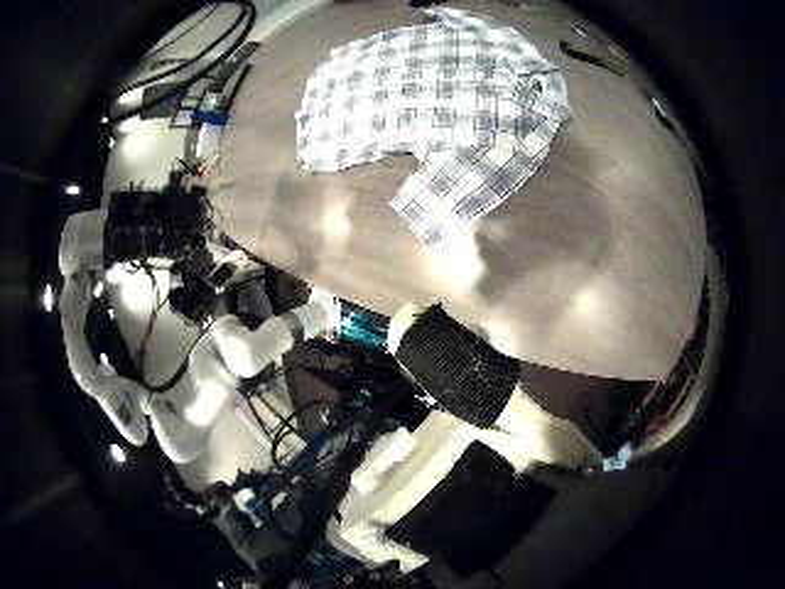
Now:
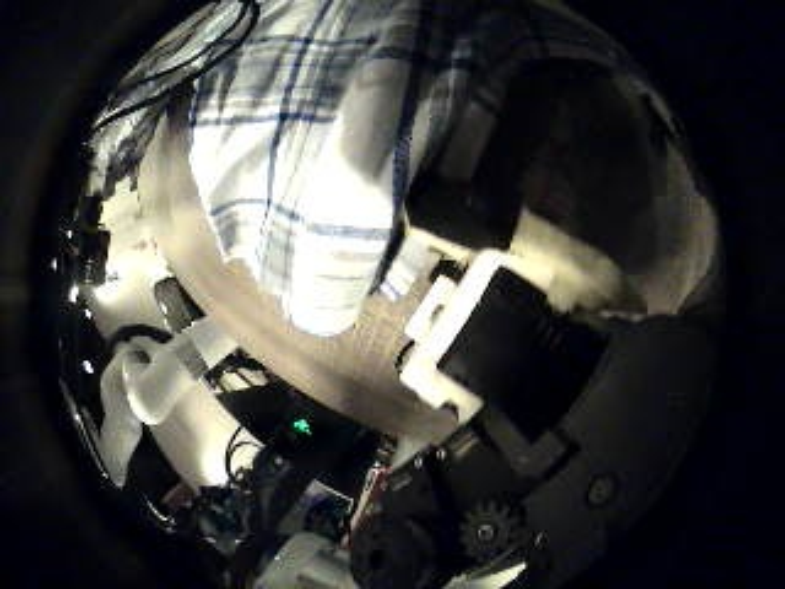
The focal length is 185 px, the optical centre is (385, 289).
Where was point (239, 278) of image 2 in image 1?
[390, 258]
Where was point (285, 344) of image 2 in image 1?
[407, 287]
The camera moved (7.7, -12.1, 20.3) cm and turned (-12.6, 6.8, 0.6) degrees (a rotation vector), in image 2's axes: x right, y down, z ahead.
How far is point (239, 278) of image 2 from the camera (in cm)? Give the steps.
In image 1: (390, 258)
Lens distortion: too large to triangulate
Depth: about 11.5 cm
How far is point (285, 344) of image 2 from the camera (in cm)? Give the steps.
In image 1: (407, 287)
Lens distortion: too large to triangulate
Depth: about 12.9 cm
